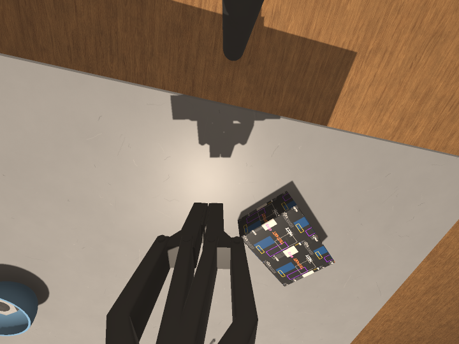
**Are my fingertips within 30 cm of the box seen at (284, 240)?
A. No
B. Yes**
B

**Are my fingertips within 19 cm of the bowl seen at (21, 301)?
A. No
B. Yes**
A

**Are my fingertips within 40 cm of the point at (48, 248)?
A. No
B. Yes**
B

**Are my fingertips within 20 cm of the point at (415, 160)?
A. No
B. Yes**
A

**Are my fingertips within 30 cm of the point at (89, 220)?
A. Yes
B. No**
A

